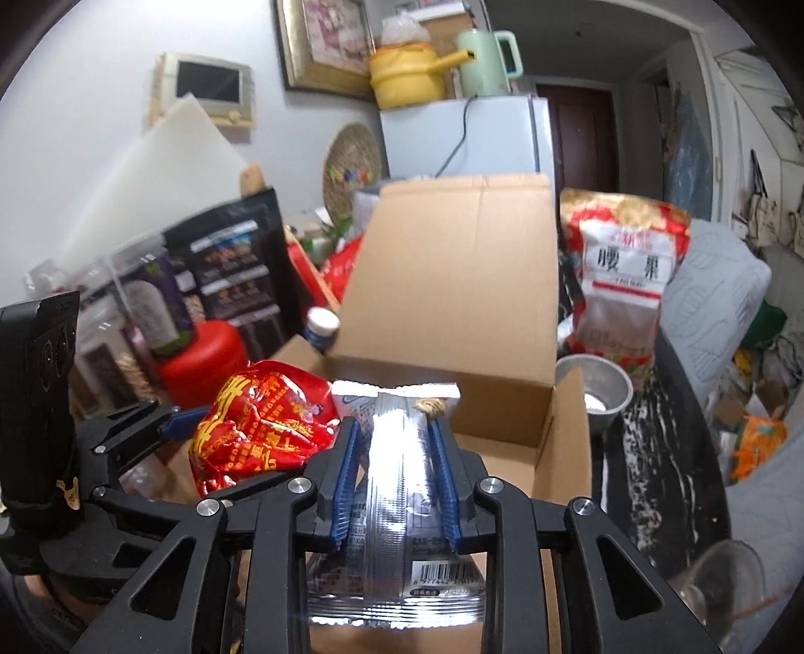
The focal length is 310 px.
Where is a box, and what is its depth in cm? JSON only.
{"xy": [453, 282], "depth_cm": 30.4}
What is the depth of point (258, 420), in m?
0.137
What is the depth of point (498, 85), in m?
0.617
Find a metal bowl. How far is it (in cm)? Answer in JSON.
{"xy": [598, 398], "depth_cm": 30.5}
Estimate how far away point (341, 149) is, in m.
0.493
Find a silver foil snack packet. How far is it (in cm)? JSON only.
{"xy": [397, 503], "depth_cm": 8.6}
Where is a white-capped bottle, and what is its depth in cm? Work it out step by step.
Position in the image: (322, 327)
Edges: (315, 349), (327, 309)
Apparent span = √((327 - 315)² + (349 - 309)²) = 42 px
Actual span ≈ 4.5 cm
Distance from the camera = focal length × actual span / apparent span = 310 × 4.5 / 42 = 33.2 cm
